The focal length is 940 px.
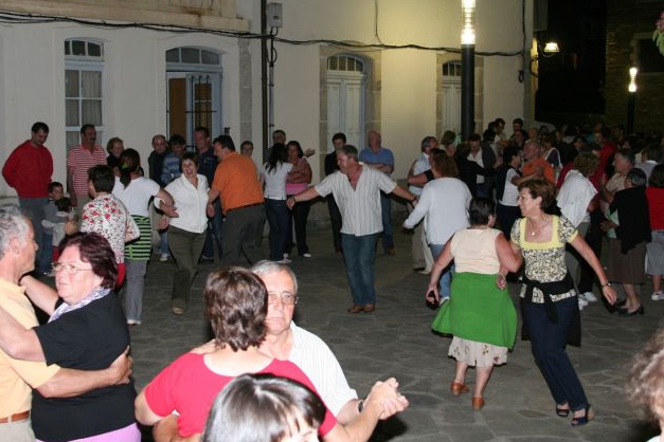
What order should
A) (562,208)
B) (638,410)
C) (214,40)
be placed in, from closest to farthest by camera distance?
(638,410)
(562,208)
(214,40)

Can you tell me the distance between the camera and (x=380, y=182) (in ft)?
33.9

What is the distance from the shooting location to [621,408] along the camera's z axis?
7.41 meters

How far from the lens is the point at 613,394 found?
776 cm

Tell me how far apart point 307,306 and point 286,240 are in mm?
2828

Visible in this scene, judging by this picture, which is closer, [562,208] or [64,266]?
[64,266]

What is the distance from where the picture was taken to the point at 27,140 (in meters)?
13.6

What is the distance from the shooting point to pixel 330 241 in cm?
1621

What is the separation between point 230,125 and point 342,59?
11.1 ft

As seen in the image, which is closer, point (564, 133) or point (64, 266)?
point (64, 266)

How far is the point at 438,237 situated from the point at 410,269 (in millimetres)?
3599

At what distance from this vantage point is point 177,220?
10.2m

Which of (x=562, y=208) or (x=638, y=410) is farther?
(x=562, y=208)

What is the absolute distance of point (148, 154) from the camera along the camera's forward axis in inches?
599

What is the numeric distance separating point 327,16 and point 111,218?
35.1ft

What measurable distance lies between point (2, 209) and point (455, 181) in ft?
20.5

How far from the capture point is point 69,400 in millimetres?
4117

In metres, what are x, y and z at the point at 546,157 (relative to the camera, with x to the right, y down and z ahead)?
(3.07, -0.91, 13.39)

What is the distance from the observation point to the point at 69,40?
14428mm

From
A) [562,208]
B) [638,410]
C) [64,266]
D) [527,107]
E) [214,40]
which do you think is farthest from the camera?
[527,107]

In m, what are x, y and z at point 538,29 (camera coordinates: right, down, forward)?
(5.60, -5.21, 25.39)

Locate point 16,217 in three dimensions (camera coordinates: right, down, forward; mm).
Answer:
(-1441, -17, 4332)

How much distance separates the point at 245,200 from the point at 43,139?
135 inches
